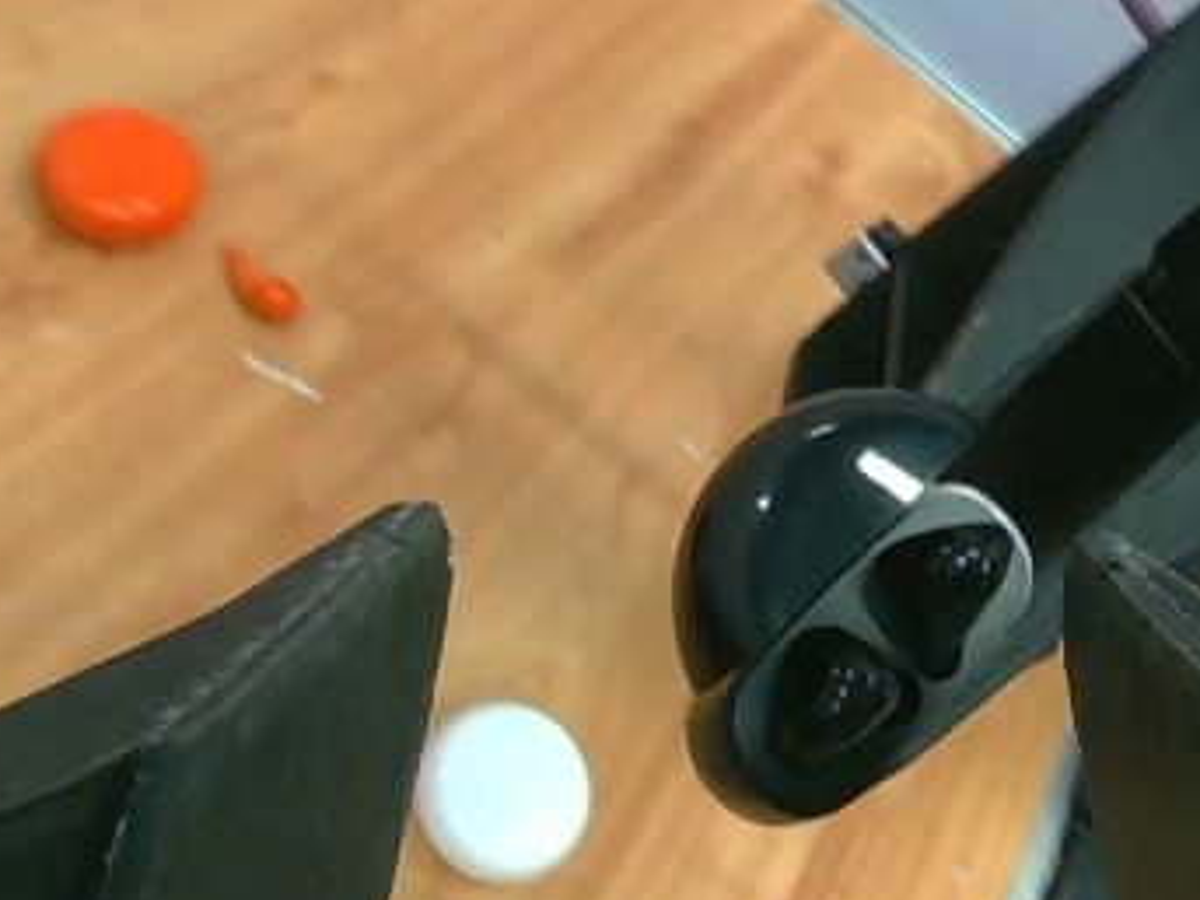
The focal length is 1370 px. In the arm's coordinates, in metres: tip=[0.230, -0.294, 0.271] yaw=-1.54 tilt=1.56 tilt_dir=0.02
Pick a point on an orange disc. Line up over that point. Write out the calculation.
Orange disc: pixel (117, 169)
Going straight down, the gripper lands at: (742, 543)
Gap right in the image ≈ -0.107 m
Gap up in the image ≈ 0.233 m
Image right, in the arm's axes = (cos(yaw), sin(yaw)) = (cos(-1.54), sin(-1.54)) = (0.031, -1.000)
Image up, in the arm's axes = (-sin(yaw), cos(yaw)) = (1.000, 0.031)
Move = gap right × image right + gap up × image up = -0.107 × (0.031, -1.000) + 0.233 × (1.000, 0.031) = (0.230, 0.114) m
Goal = tip + move = (0.230, -0.294) + (0.230, 0.114) = (0.460, -0.180) m
Distance to move = √(0.230² + 0.114²) = 0.257 m
Already lined up (within 0.02 m)? 0.257 ≥ 0.02, so no
